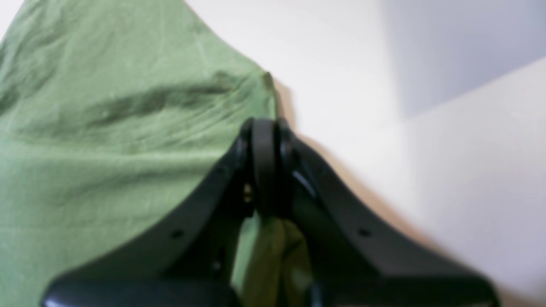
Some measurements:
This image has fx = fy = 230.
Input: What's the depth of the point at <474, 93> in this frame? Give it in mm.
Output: It's roughly 119mm from the lens.
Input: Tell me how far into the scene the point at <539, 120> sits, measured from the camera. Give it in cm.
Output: Depth: 11.2cm.
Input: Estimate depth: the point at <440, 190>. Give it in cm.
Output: That's 10.7cm.
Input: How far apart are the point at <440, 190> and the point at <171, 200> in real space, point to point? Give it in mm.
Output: My estimate is 134mm.
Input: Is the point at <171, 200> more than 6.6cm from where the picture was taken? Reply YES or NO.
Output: YES
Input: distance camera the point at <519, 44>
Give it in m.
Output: Maybe 0.123m.
